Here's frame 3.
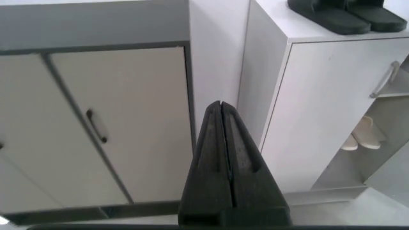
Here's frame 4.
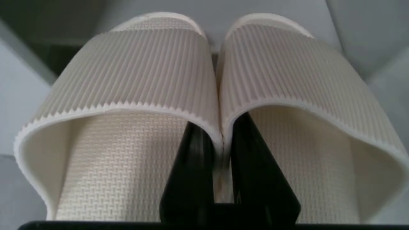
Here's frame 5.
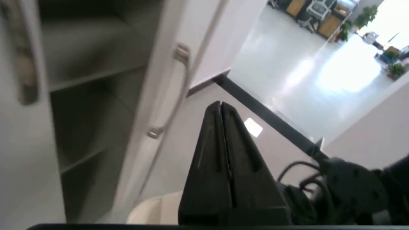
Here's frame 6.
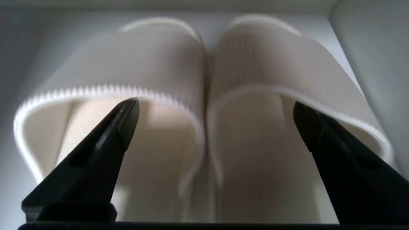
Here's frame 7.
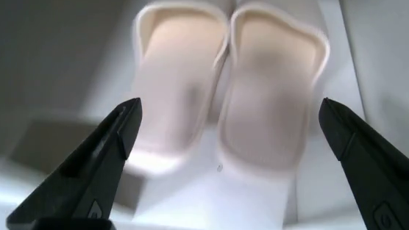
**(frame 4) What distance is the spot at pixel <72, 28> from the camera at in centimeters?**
roughly 22.5 cm

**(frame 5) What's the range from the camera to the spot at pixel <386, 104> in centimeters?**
roughly 109.4 cm

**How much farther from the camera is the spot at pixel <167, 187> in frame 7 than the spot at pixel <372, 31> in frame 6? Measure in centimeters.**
27.9 cm

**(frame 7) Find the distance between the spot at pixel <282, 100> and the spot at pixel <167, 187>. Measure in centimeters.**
roughly 30.8 cm

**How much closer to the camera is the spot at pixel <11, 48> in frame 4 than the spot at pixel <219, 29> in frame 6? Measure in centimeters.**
6.3 cm

